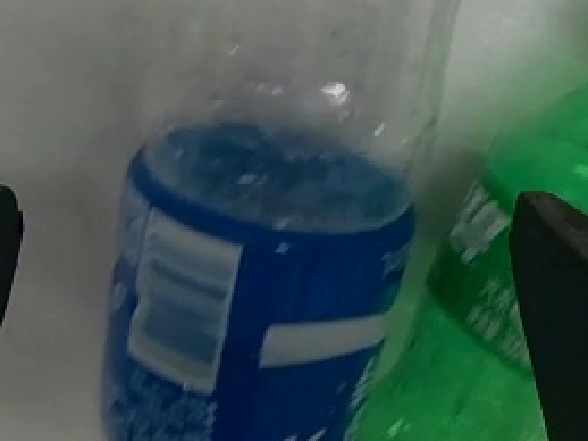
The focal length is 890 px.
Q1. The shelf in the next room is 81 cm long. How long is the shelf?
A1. 81 cm

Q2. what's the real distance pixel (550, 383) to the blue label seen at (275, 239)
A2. ~0.059 m

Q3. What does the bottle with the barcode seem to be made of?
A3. It seems to be made of clear plastic.

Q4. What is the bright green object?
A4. It is a green bottle with a label around it.

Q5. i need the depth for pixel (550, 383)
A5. ~0.131 m

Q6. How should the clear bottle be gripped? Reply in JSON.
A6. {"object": "clear bottle", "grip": "around the sides of the body", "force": "gentle", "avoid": "squeezing hard enough to crush it"}

